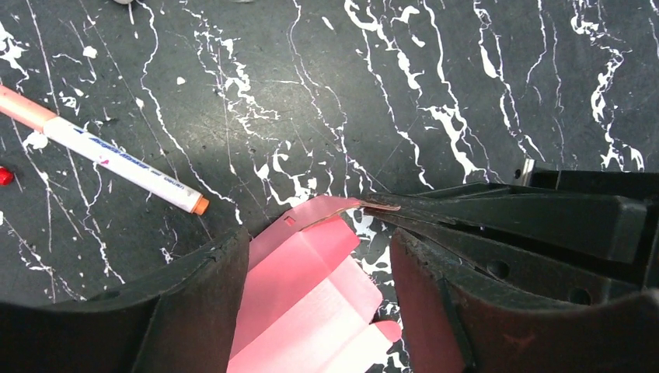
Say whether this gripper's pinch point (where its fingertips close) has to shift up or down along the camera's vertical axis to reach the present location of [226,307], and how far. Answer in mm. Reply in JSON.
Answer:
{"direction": "down", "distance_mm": 22}

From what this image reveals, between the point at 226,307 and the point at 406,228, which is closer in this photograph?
the point at 226,307

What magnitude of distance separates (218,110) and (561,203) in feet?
0.61

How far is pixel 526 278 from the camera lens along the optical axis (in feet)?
0.46

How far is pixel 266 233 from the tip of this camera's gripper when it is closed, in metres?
0.07

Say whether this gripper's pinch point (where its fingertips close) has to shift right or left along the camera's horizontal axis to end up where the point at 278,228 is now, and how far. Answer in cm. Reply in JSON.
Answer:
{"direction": "left", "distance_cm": 2.3}

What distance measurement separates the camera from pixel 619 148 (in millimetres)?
314

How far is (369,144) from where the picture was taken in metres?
0.24

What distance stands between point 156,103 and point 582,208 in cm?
21.8

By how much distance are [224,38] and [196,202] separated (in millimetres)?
102

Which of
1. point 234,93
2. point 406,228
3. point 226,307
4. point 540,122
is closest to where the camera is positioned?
point 226,307

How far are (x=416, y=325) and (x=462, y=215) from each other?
0.08 meters

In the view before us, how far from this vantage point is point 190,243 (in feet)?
0.69

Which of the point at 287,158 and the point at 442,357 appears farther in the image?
the point at 287,158

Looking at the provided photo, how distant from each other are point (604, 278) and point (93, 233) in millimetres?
246

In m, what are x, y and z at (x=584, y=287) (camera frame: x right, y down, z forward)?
(0.096, 0.036, 0.122)

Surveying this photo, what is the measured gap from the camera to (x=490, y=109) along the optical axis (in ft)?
0.88

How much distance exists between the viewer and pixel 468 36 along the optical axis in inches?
10.06

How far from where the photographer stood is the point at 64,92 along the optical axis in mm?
184

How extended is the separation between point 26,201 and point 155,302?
17.6 cm

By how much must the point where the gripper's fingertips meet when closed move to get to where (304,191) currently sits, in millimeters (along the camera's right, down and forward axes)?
(-11, -16, 80)

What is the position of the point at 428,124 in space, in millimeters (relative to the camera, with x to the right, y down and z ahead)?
(79, -49, 252)

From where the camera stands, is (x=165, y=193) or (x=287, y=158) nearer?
(x=165, y=193)

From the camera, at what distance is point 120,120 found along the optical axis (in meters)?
0.19

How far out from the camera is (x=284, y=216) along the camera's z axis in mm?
210

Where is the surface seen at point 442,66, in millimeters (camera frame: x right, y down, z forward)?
(89, -93, 251)

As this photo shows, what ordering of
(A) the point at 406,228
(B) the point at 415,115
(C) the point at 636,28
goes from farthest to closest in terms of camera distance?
(C) the point at 636,28 > (B) the point at 415,115 > (A) the point at 406,228
